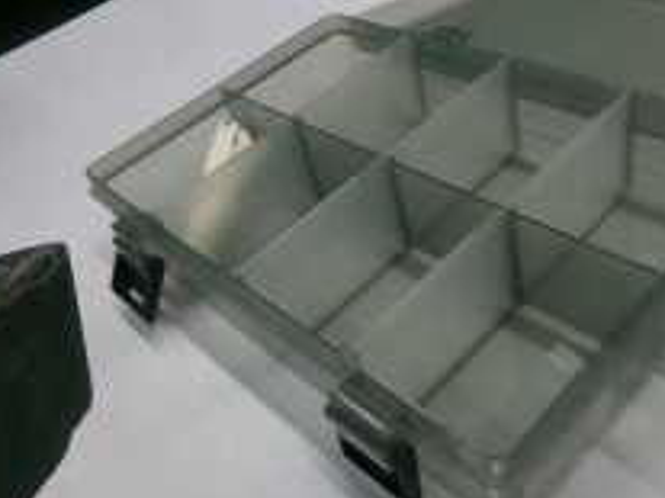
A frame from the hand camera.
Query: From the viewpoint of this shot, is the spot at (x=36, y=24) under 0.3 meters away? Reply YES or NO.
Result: NO
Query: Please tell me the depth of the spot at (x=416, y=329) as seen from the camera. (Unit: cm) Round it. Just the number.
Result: 18
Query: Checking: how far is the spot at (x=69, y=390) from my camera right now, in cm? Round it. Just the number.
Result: 9
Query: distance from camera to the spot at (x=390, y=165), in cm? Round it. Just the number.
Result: 22
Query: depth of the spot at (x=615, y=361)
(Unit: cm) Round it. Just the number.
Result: 15
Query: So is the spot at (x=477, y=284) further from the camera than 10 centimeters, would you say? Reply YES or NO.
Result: YES
